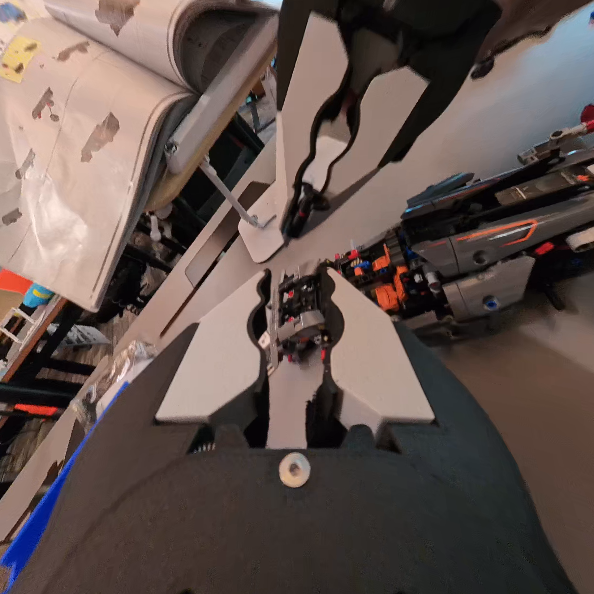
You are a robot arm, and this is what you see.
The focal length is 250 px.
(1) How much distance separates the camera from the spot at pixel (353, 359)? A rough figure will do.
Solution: 8 cm
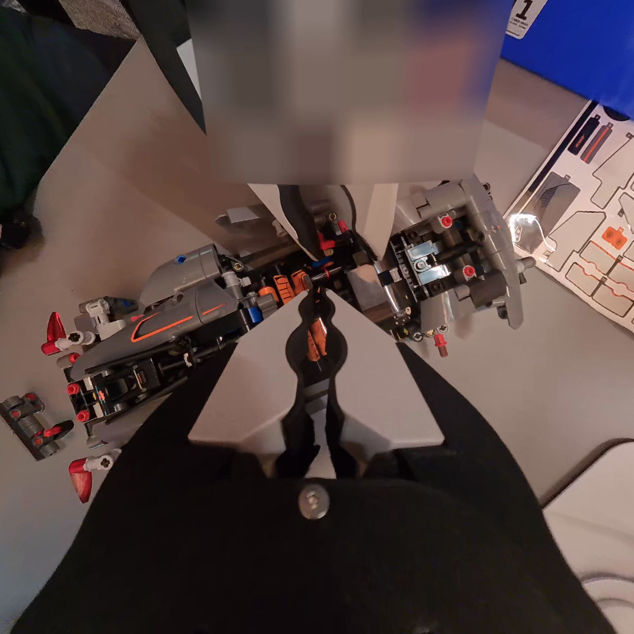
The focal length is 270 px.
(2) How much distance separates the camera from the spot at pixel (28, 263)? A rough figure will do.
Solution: 20 cm
